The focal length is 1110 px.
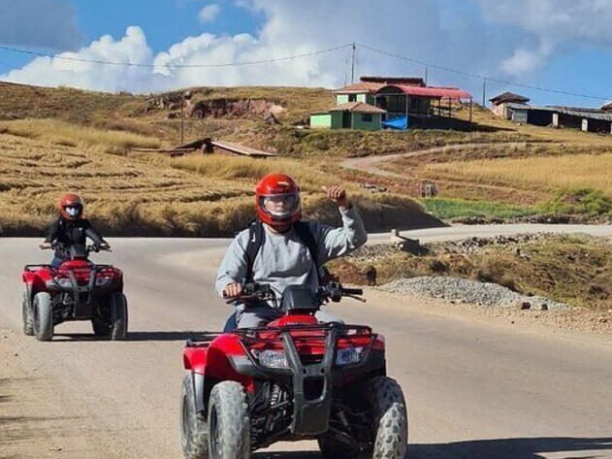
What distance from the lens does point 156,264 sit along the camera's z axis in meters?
30.8

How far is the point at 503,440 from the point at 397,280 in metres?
16.5

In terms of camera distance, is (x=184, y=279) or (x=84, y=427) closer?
(x=84, y=427)

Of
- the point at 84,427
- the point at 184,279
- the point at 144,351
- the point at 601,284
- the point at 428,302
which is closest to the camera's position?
the point at 84,427

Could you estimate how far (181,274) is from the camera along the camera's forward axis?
27.7m

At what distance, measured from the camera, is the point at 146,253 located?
35226mm

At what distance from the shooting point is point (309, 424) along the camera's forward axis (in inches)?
264

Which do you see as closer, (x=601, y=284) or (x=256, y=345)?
(x=256, y=345)

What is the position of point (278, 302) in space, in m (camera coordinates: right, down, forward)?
(-0.18, 0.49, 7.46)

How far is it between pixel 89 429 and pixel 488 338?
8.17 metres

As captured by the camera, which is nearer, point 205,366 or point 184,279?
point 205,366

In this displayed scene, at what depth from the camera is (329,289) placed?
7337 mm

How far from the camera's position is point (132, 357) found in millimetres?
13001

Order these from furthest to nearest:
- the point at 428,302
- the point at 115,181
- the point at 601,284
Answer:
1. the point at 115,181
2. the point at 601,284
3. the point at 428,302

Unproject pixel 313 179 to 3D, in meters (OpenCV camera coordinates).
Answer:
(0.50, -3.23, 71.17)

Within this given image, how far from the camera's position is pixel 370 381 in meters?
7.09

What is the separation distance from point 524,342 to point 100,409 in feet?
24.4

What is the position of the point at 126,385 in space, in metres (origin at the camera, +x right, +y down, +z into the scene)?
(-1.77, 1.54, 10.99)

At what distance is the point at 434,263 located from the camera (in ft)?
99.3

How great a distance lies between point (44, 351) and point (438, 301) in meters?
10.0

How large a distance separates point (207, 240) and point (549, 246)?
13791 mm

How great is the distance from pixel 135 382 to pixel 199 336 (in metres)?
3.93

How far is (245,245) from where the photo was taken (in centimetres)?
759
